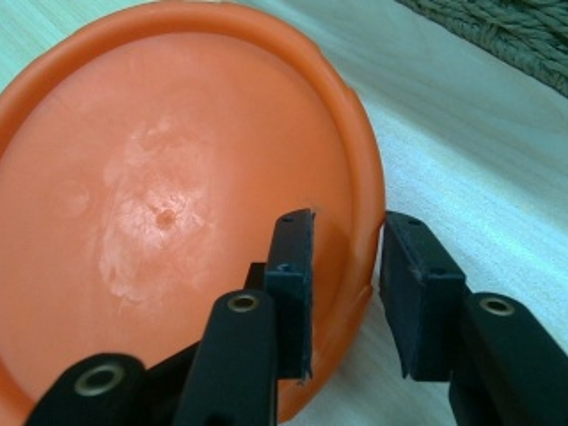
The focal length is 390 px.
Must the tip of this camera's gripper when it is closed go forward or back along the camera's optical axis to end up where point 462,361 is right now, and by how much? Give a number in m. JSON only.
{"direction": "back", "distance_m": 0.045}

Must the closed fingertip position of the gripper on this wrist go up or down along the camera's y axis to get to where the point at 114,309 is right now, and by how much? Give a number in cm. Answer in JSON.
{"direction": "down", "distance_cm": 2.2}

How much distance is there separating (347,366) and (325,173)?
0.060 meters

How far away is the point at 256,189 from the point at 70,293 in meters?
0.064

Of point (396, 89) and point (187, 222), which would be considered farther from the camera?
point (396, 89)

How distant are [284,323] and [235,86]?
90 millimetres

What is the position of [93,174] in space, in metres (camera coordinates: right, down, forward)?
(-0.065, -0.013, 0.136)

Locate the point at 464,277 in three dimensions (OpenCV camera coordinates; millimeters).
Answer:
(32, 12, 67)

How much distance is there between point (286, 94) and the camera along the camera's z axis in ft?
0.407

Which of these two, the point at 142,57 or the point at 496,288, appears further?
the point at 142,57

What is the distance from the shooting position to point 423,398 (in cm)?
11.1

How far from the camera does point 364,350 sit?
119 mm

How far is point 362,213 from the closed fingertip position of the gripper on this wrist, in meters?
0.019

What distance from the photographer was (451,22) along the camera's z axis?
0.145m

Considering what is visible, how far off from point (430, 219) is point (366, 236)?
0.045 m

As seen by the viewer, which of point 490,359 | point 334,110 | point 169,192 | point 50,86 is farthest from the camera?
point 50,86

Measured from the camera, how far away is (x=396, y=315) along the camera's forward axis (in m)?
0.082

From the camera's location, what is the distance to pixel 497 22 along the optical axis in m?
0.130

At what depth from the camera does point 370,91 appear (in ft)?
0.485

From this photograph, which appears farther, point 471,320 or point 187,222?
point 187,222

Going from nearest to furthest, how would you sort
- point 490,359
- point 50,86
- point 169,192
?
1. point 490,359
2. point 169,192
3. point 50,86

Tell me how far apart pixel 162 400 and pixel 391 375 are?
0.252 feet

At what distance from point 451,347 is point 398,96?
0.102 meters

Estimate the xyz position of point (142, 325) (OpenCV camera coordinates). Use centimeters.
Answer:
(-3.9, 3.2, 11.1)

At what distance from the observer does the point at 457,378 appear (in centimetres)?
6.9

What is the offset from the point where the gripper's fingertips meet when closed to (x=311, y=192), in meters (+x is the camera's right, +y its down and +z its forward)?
(-0.008, -0.012, -0.002)

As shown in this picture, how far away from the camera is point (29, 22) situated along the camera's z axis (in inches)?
7.77
